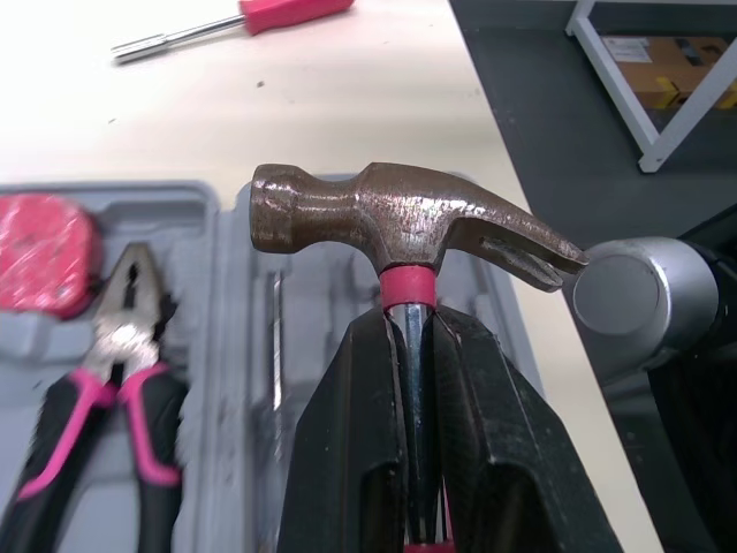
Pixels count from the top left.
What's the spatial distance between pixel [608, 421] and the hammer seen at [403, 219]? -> 5.8 in.
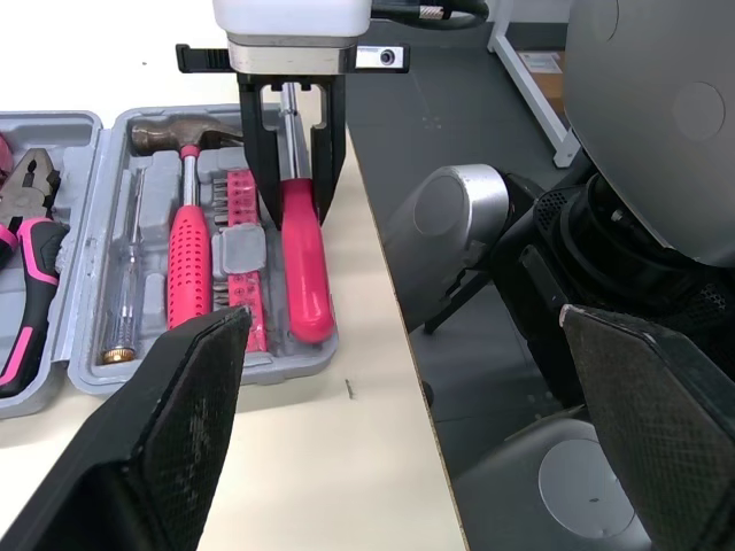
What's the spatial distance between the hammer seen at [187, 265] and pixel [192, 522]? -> 7.1 in.
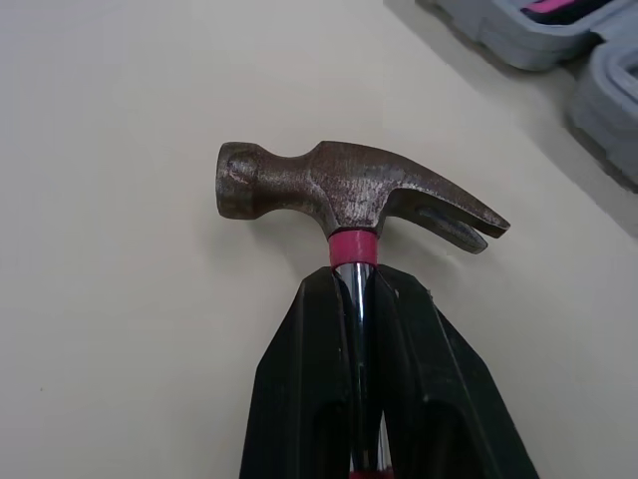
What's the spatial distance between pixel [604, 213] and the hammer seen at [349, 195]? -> 3.3 in.
